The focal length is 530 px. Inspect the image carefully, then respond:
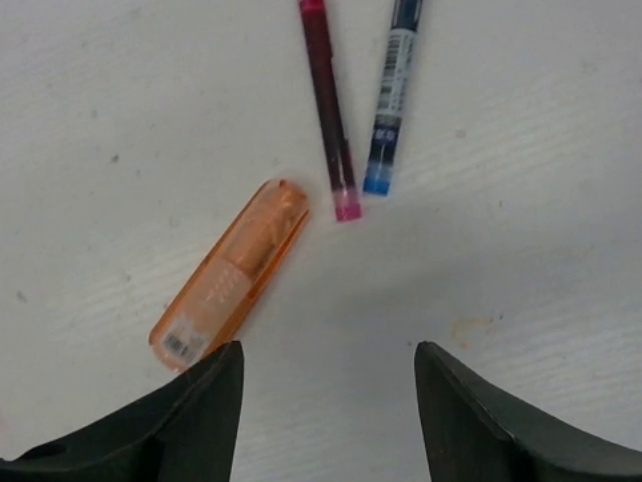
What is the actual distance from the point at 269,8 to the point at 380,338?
132 millimetres

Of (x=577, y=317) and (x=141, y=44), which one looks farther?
(x=141, y=44)

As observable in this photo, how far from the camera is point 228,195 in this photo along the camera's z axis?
0.680ft

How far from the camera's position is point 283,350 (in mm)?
206

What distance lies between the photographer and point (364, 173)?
7.83 inches

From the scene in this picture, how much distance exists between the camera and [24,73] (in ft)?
0.719

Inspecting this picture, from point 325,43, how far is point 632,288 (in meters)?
0.142

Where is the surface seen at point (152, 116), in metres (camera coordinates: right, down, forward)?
(-0.066, -0.049, 0.211)

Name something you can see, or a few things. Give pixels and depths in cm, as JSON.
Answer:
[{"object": "orange highlighter", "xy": [229, 276], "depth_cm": 19.5}, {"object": "blue pen", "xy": [392, 67], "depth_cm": 19.0}, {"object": "pink pen", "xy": [322, 73], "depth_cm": 19.3}]

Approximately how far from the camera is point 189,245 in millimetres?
210

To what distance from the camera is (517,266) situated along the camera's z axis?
191mm

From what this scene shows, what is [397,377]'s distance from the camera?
0.199m

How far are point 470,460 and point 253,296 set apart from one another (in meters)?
0.122

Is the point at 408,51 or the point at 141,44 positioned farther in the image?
the point at 141,44

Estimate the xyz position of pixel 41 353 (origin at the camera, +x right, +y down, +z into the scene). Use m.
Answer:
(-0.119, 0.048, 0.222)

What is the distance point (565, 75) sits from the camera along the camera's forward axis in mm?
187

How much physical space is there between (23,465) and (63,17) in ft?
0.667
